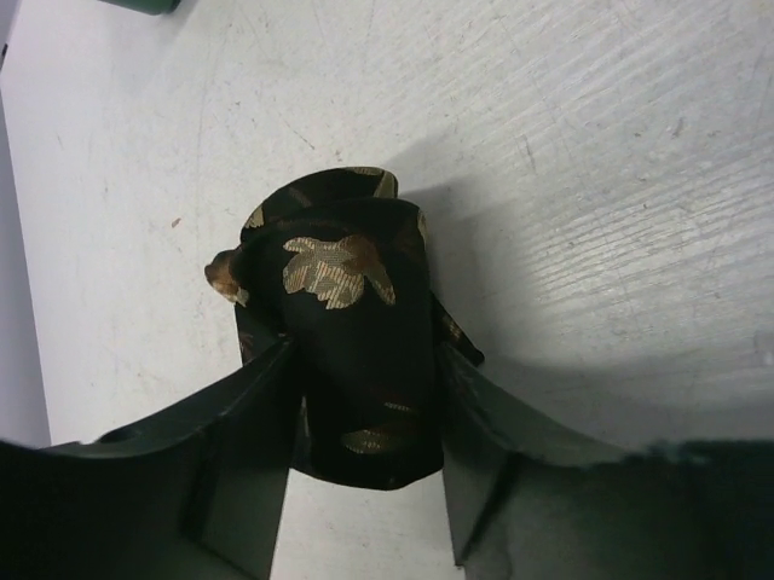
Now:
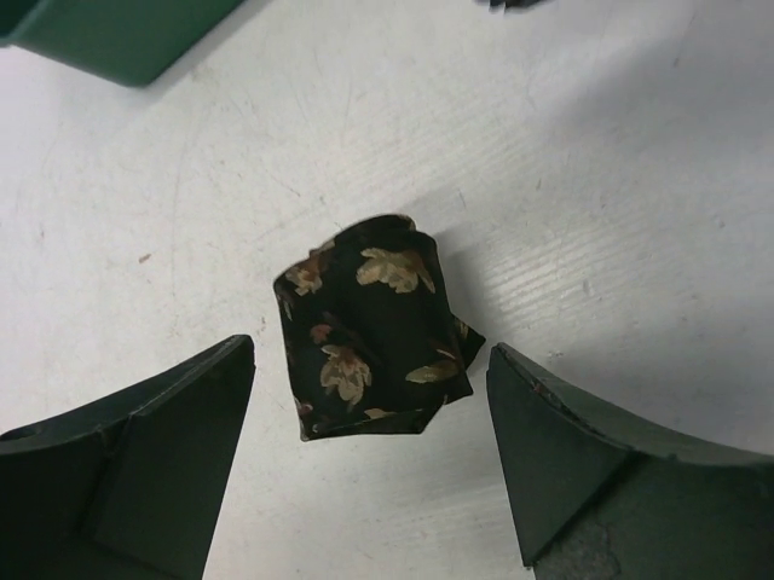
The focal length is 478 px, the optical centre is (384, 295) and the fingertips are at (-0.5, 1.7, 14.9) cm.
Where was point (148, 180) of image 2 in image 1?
[176, 129]
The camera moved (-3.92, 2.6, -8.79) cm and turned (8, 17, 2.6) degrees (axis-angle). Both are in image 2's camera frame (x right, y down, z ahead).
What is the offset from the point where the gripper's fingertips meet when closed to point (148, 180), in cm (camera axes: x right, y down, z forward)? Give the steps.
In image 1: (176, 129)
Lens distortion: small
Corrected for the turn = (176, 129) rotated by (-8, -17, -2.6) degrees = (-18, 190)
Shift in x = -18 - 148 = -166 px
Pixels from centre = -18 - 384 = -402 px
Depth = (focal length * move right - pixels from centre * move ahead) / shift = (478 * (-3.92) - (-402) * (-8.79)) / (-166) = (-1873.76 - 3533.58) / (-166) = -5407.34 / (-166) = 32.6 cm
Right of the camera: about -16.4 cm
Down from the camera: about -7.9 cm
Offset = (right, down, depth) - fingertips = (-16.4, -7.9, 32.6) - (-0.5, 1.7, 14.9) = (-15.9, -9.6, 17.7) cm
Would the fingertips close on that exact spot? no
